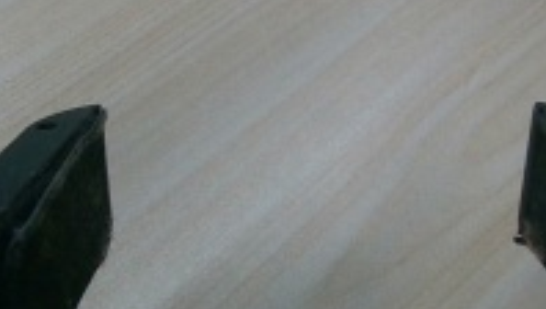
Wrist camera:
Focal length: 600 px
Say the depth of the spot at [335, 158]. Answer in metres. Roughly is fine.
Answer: 0.15
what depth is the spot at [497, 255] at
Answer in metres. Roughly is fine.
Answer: 0.14
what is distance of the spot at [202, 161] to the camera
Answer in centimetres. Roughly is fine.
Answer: 15
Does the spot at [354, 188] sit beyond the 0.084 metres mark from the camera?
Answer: Yes.
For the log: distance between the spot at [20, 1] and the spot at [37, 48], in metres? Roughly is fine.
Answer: 0.02
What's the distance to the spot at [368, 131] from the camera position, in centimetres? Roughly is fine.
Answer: 15
